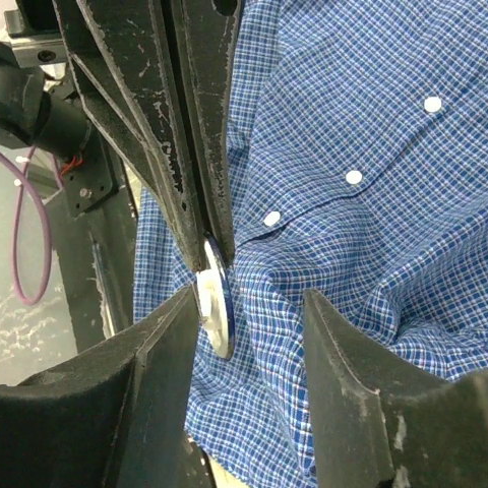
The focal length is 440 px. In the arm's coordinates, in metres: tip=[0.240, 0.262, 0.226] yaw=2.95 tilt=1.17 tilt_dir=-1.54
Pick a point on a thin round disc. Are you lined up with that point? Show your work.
Thin round disc: pixel (215, 300)
Where the gripper would land, going straight down: (249, 297)
Error right in the image ≈ -0.004 m
Error up in the image ≈ -0.003 m
Image right, in the arm's axes = (cos(yaw), sin(yaw)) = (cos(2.95), sin(2.95)) = (-0.982, 0.190)
Image up, in the arm's axes = (-sin(yaw), cos(yaw)) = (-0.190, -0.982)
Move = error right × image right + error up × image up = -0.004 × (-0.982, 0.190) + (-0.003) × (-0.190, -0.982) = (0.004, 0.002) m
Goal = tip + move = (0.240, 0.262) + (0.004, 0.002) = (0.244, 0.264) m
Length of the move = √(0.004² + 0.002²) = 0.004 m
Lined up (within 0.02 m)? 0.004 < 0.02, so yes
